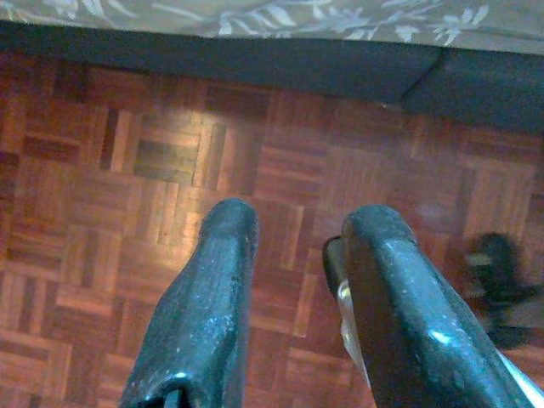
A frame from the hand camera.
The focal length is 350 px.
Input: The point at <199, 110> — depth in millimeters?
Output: About 695 millimetres.
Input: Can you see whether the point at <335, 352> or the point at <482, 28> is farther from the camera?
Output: The point at <335, 352>.
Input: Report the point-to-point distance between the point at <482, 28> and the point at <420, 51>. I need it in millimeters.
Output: About 71 millimetres.
